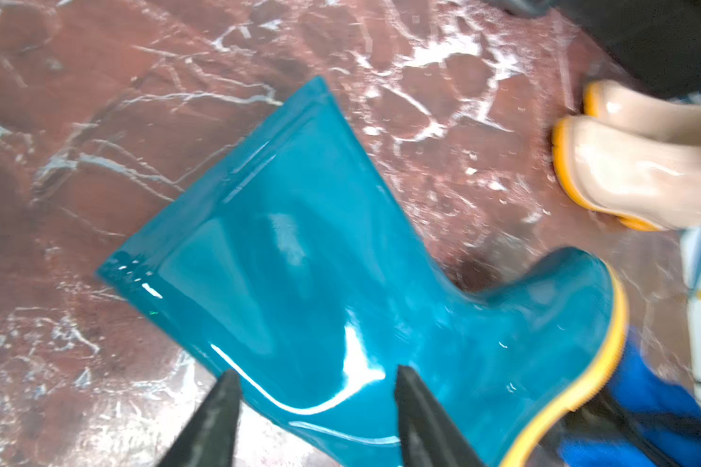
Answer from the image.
Which of the gripper's sides, left or right, faces the yellow sole at pixel [593, 379] from the wrist camera's view?
1: right
2: left
Answer: 1: right
Annotating this image, I draw a line starting at the gripper and ending at the yellow sole at pixel [593, 379]. Does it head right or left?
1: left
2: right
Answer: 2: right
